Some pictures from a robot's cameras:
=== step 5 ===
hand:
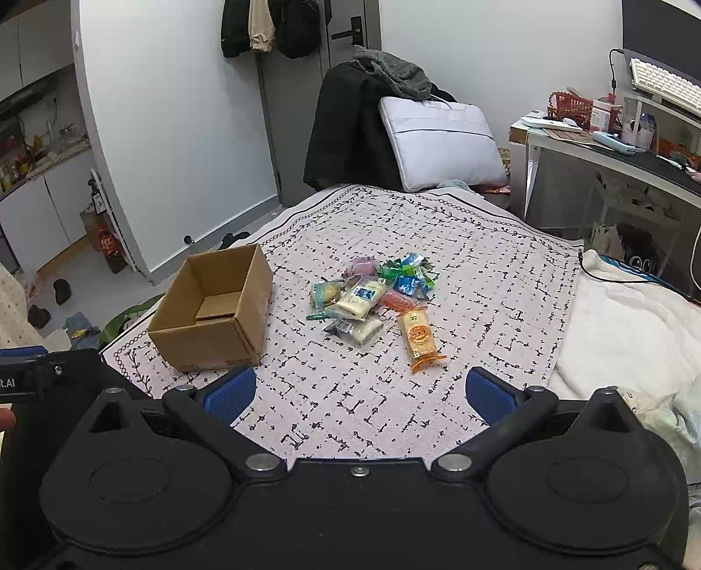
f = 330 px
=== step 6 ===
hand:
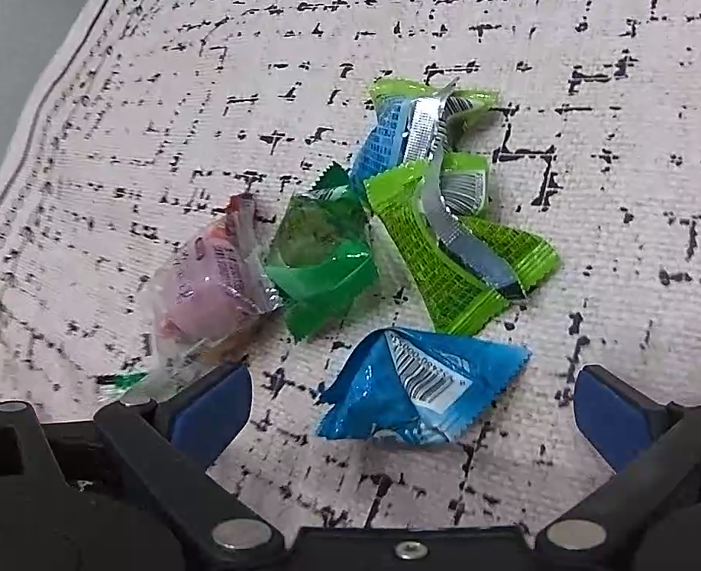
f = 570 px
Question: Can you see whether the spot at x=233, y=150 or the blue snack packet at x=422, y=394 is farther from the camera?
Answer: The spot at x=233, y=150

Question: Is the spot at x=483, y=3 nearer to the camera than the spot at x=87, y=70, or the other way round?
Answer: The spot at x=483, y=3

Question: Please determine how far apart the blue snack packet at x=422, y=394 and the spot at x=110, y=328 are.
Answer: 181 mm

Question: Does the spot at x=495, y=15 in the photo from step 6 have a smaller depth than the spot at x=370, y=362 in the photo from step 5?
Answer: Yes

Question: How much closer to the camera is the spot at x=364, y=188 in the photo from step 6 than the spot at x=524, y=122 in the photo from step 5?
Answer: 384 mm

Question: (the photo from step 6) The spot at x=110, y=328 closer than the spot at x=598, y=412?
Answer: No

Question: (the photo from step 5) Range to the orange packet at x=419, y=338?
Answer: 415 mm

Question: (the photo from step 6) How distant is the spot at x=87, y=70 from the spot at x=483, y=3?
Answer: 302 mm

